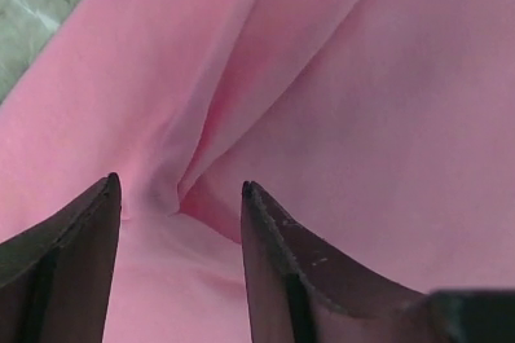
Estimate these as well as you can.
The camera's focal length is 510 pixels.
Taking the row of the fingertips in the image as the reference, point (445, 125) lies above it.
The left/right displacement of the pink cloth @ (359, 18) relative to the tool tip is 5.5 cm right.
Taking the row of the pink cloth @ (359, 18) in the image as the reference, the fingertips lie below it.
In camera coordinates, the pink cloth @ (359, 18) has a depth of 15.9 cm.
